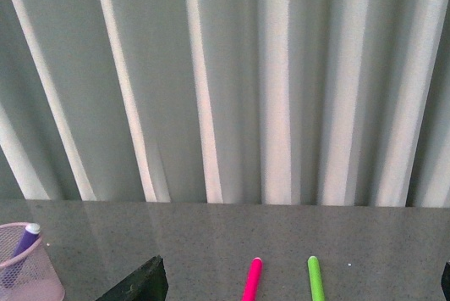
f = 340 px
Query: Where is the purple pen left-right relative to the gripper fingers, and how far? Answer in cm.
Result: Should be 29.4cm left.
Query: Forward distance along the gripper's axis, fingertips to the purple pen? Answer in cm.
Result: 24.1cm from the fingertips.
